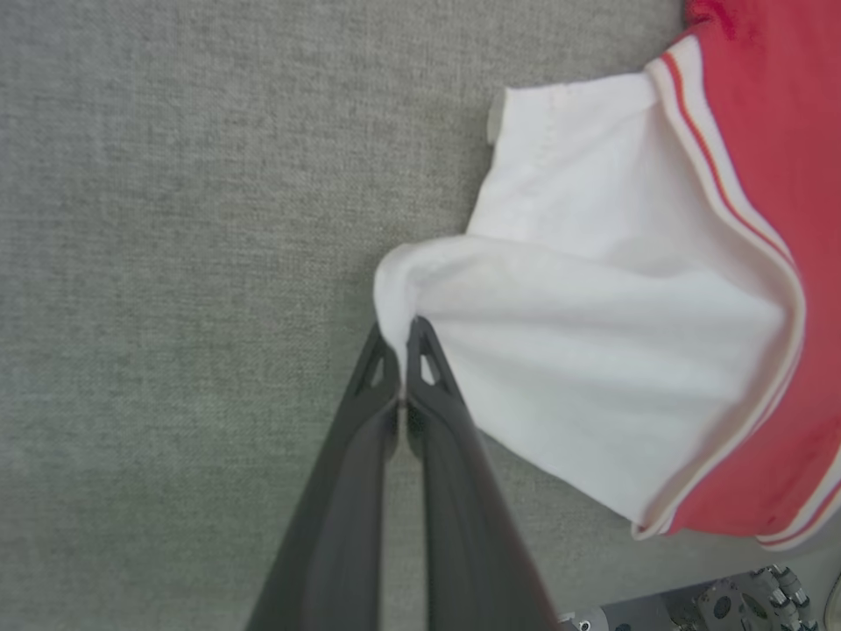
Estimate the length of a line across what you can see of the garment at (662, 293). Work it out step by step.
True size ≈ 14.8 cm
Opposite edges: (662, 55), (662, 532)
Size in pixels = 532 - 55 = 477 px
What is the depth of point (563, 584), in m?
0.15
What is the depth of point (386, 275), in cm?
9.7
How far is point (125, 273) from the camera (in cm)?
9.6
